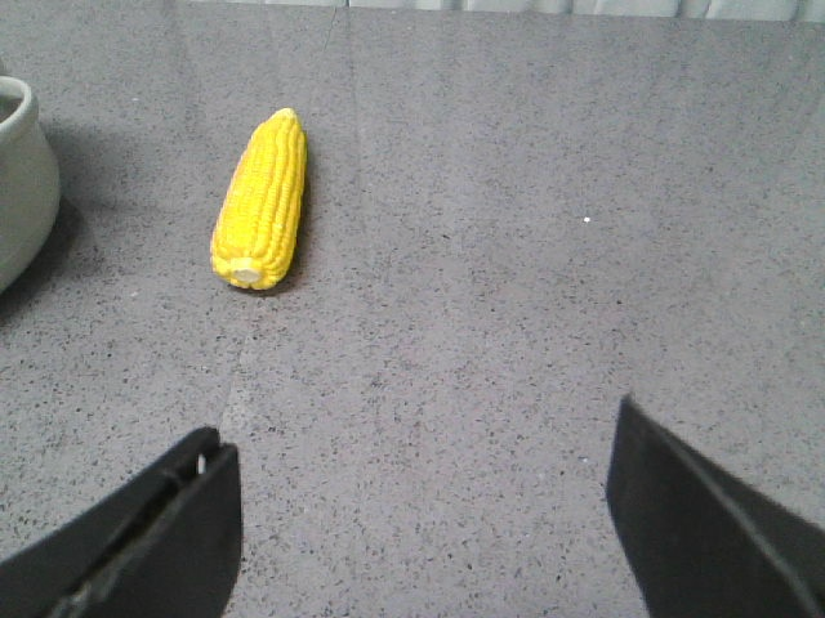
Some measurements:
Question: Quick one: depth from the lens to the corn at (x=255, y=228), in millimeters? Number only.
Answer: 393

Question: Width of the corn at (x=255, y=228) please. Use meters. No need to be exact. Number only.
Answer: 0.05

